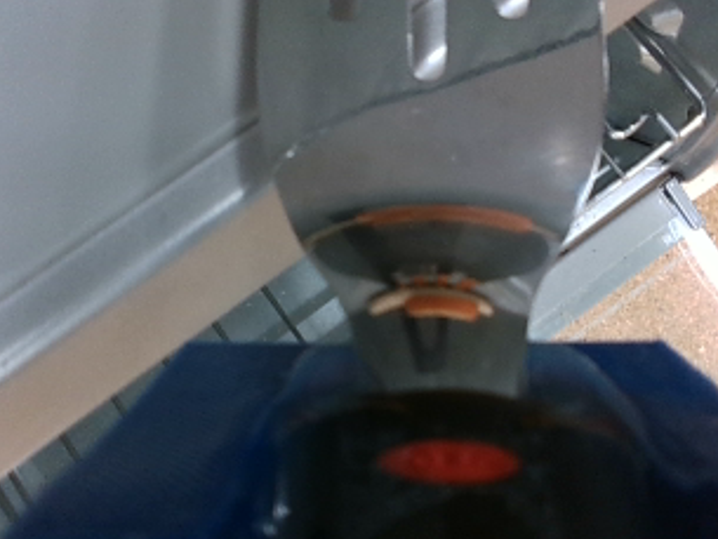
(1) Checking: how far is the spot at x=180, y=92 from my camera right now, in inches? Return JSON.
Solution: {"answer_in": 4.2}
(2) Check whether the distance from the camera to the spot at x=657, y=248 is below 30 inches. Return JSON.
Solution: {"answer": true}
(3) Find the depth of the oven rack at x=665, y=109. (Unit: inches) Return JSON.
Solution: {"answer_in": 9.1}
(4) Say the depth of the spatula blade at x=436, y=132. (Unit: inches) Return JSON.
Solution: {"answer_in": 3.8}
